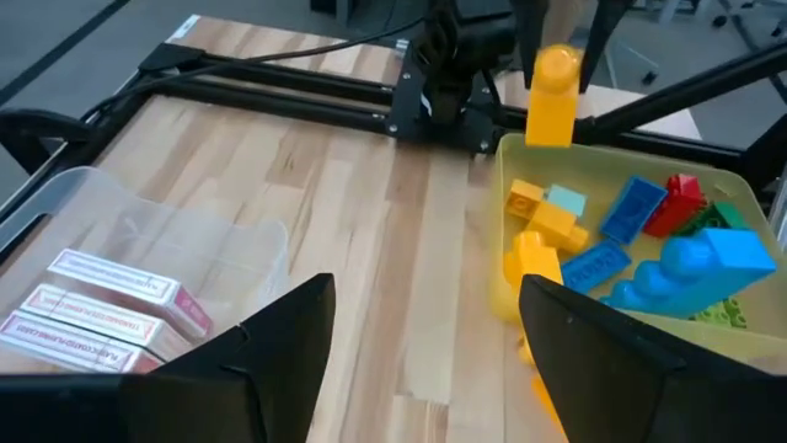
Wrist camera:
the yellow tray @ (737, 196) horizontal offset from tool tip:
33 cm to the right.
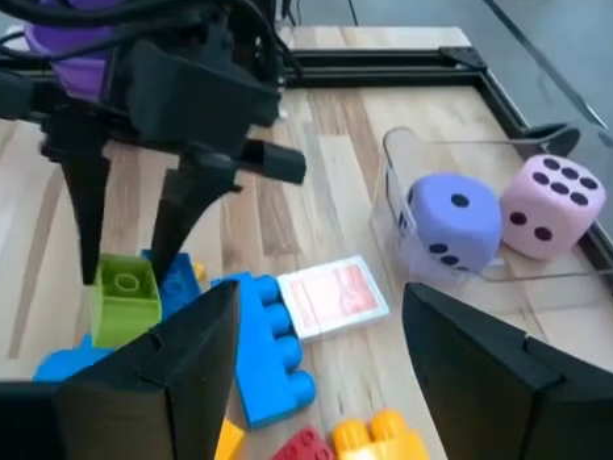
the purple die @ (454, 222) horizontal offset from tool tip:
14 cm to the right.
